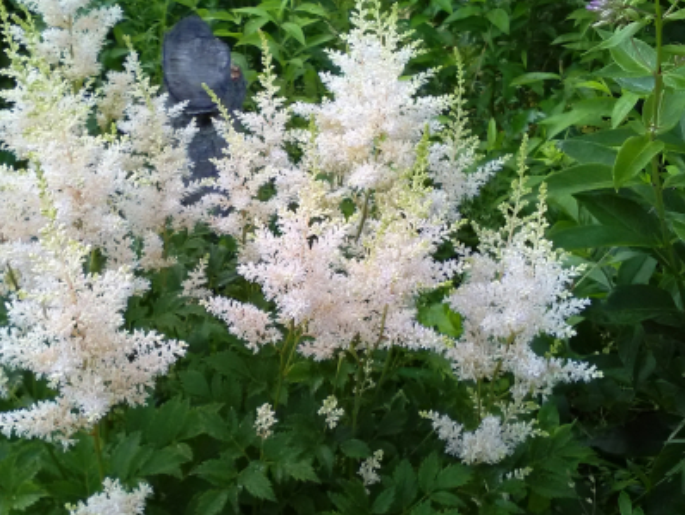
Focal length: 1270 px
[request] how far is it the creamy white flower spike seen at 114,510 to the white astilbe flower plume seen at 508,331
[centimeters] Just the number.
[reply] 36.6
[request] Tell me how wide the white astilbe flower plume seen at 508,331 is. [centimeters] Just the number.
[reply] 14.8
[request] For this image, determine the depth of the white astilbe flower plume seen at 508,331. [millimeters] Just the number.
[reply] 1090
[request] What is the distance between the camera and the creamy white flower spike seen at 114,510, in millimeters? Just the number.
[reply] 1005
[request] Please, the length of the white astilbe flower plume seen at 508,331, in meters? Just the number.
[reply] 0.283
